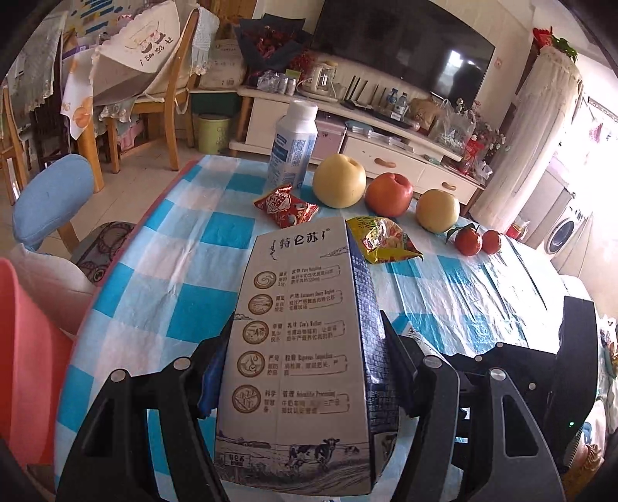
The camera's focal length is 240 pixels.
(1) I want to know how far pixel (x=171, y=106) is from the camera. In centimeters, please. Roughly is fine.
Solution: 84 cm
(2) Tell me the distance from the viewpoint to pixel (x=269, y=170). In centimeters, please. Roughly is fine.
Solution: 35 cm
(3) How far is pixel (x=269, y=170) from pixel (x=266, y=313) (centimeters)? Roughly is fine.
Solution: 30 cm
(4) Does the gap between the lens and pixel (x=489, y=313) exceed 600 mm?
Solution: no
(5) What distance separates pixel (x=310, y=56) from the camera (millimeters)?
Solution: 1068 mm
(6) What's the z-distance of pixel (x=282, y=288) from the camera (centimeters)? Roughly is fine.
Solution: 10 cm
